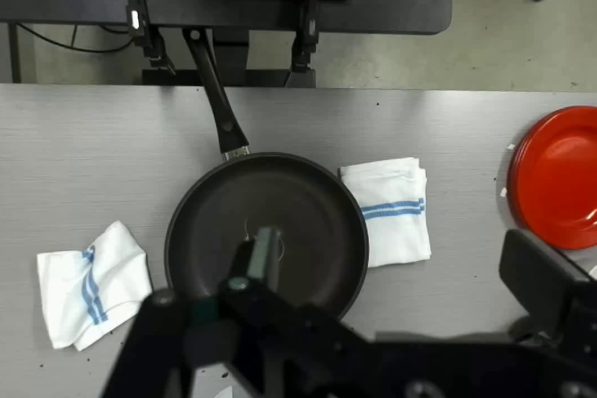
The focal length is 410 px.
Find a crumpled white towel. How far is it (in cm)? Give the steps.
Location: (114, 274)
Endpoints: (78, 250), (112, 330)
Size in pixels = sqrt((112 - 78)^2 + (330 - 250)^2) = 87 px
True size ≈ 13.3 cm
Depth = focal length * true size / size in pixels = 410 * 13.3 / 87 = 62.7 cm
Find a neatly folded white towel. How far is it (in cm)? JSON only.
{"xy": [391, 230], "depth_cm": 69.4}
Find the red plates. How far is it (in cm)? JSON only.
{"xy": [579, 173], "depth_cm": 74.2}
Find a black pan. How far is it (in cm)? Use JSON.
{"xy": [274, 202], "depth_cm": 66.7}
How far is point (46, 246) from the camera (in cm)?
61.9
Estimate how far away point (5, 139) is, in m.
0.596
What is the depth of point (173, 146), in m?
0.641
